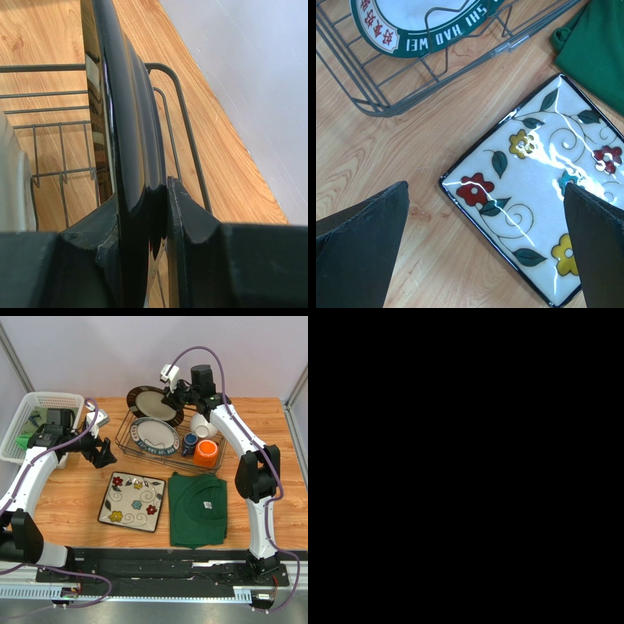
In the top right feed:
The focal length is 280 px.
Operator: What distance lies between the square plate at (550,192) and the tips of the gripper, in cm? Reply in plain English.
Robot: The distance separating the square plate at (550,192) from the fingertips is 21cm.
